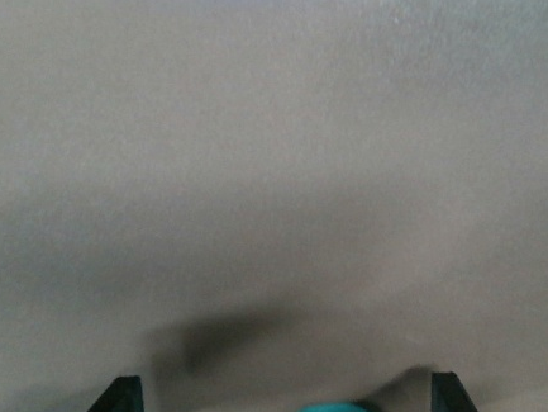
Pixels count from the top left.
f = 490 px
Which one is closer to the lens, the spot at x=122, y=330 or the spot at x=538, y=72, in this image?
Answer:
spot at x=538, y=72
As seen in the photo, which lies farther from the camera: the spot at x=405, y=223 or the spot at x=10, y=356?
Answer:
spot at x=10, y=356
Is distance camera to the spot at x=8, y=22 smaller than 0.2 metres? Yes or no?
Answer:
Yes.
